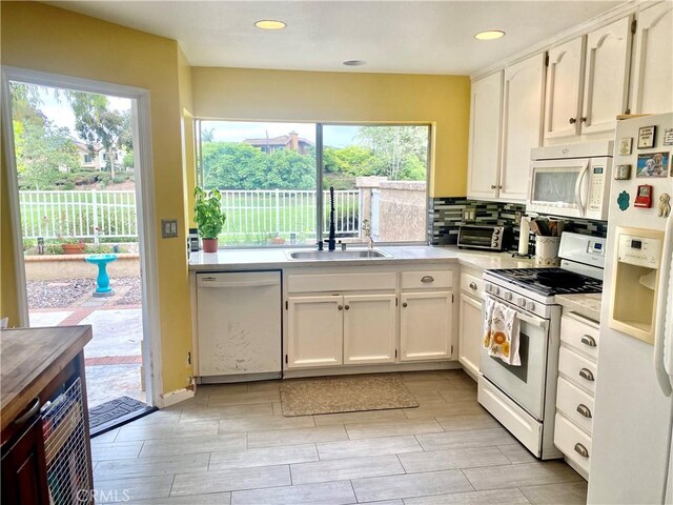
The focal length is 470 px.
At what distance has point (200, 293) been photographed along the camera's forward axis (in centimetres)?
333

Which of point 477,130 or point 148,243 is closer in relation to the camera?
point 148,243

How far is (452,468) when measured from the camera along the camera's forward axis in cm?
247

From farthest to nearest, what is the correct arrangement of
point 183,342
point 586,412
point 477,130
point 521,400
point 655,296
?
1. point 477,130
2. point 183,342
3. point 521,400
4. point 586,412
5. point 655,296

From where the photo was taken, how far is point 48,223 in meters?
3.25

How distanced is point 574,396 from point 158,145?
2.70m

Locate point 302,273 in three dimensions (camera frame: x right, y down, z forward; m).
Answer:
(-0.25, 0.15, 3.43)

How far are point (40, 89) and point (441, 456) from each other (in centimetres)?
297

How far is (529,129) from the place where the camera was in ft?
10.4

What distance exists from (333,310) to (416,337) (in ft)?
2.27

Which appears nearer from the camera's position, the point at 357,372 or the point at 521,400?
the point at 521,400

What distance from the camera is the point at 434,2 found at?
2328mm

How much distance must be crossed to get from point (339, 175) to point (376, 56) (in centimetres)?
109

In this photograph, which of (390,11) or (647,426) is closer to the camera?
(647,426)

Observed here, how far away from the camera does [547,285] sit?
2590 millimetres

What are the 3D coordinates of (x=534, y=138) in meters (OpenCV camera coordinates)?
(1.30, -0.75, 3.11)

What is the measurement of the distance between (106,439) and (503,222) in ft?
11.0

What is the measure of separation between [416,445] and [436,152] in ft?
8.03

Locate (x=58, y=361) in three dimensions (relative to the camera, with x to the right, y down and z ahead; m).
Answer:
(-0.85, 0.33, 1.44)

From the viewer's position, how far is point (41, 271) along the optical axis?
11.6 ft

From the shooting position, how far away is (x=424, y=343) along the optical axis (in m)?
3.67

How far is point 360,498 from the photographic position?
223cm

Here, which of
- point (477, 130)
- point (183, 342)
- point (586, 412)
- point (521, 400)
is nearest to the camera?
point (586, 412)
